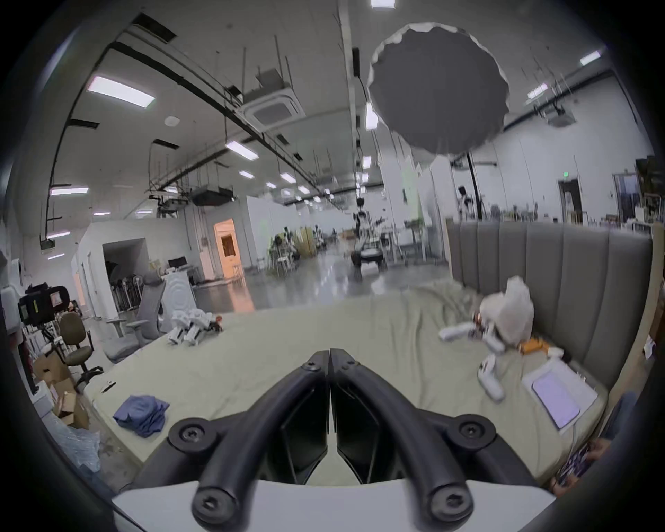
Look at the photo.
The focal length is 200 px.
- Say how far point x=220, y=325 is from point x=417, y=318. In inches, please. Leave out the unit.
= 45.5
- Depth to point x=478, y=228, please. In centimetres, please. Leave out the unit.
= 73.3
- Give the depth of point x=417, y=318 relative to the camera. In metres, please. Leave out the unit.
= 0.772
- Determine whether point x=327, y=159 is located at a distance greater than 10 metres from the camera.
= nope
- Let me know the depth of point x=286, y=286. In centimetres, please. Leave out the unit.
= 412.6
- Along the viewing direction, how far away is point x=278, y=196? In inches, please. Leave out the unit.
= 302.4
